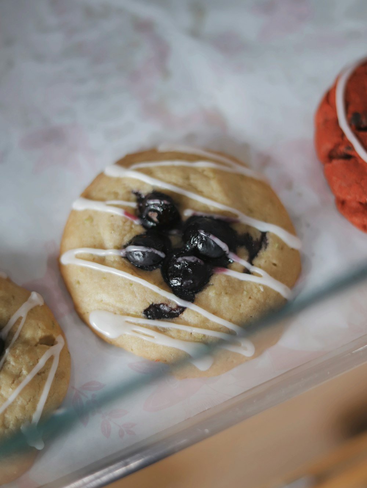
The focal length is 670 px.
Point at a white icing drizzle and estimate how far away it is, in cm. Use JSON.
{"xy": [205, 201], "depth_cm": 22.9}
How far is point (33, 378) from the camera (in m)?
0.213
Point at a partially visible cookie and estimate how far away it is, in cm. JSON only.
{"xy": [180, 257], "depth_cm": 21.4}
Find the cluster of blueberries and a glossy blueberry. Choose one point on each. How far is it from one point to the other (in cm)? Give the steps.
Cluster of blueberries: at (191, 250), depth ~ 21.6 cm
Glossy blueberry: at (204, 239), depth ~ 21.4 cm
Offset across the image ~ 0.5 cm
Depth offset = 21.6 - 21.4 = 0.2 cm
Straight-line distance = sqrt(offset across the image**2 + depth offset**2) = sqrt(0.5**2 + 0.2**2) = 0.5 cm
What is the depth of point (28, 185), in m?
0.256
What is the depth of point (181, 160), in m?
0.244
